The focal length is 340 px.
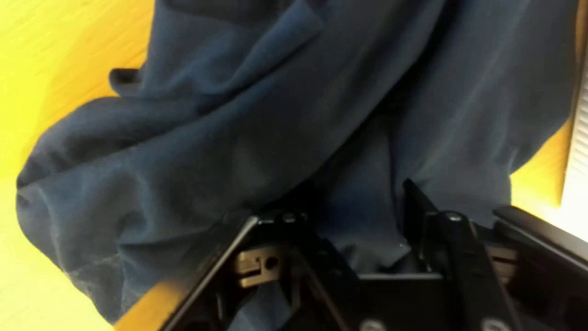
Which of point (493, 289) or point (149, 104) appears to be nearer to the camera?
point (493, 289)

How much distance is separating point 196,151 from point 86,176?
4.9 centimetres

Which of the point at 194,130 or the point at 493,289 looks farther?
the point at 194,130

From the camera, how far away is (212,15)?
123 mm

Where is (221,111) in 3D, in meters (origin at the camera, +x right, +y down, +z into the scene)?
(-0.028, -0.021, 0.128)

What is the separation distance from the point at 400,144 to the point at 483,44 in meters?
0.05

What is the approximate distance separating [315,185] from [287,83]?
0.05 meters

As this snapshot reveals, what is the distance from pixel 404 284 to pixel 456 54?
10.0 cm

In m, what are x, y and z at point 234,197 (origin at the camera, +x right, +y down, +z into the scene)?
(-0.025, 0.013, 0.139)

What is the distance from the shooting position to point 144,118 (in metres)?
0.13

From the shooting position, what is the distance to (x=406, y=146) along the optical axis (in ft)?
0.48

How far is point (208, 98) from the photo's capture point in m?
0.13

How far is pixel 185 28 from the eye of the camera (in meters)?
0.12

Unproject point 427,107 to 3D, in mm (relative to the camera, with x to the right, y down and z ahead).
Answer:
(56, -25, 144)

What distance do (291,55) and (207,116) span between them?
0.129 feet

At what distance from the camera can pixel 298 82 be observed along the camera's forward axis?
0.13 m

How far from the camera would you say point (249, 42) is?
125 mm

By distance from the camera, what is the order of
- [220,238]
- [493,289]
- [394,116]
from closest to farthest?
[493,289]
[220,238]
[394,116]

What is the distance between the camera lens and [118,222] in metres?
0.14

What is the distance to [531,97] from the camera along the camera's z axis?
0.16m

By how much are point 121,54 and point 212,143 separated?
0.160 feet

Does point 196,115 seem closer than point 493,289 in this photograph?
No

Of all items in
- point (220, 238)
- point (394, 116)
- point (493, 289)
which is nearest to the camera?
point (493, 289)
